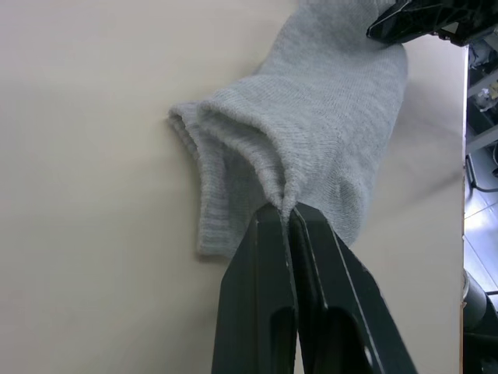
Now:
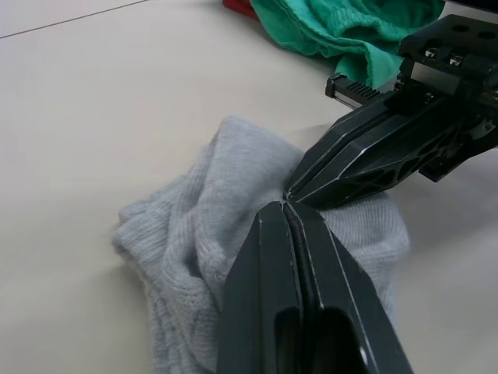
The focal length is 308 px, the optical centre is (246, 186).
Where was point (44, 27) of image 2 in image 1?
out of view
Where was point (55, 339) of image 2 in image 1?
[110, 119]
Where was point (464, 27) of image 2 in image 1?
out of view
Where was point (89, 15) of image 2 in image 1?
out of view
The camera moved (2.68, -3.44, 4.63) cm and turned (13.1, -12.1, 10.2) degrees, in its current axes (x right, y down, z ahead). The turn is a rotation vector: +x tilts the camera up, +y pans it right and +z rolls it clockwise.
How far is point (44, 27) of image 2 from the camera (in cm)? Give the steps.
In image 1: out of view, so can't triangulate
Depth by eye ≈ 21.5 cm
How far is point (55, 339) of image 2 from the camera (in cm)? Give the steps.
In image 1: (110, 119)
Lens distortion: small
Corrected for the turn = (110, 119) rotated by (-13.1, 12.1, -10.2) degrees = (181, 210)
Parallax in y = 210 − 339 = -129 px
Pixels from centre = 210 − 186 = 24 px
Depth = (focal length × move down − pixels from centre × move ahead) ÷ parallax = (308 × (-3.44) − 24 × 4.63) ÷ (-129) = (-1059.52 − 111.12) ÷ (-129) = -1170.64 ÷ (-129) = 9.1 cm
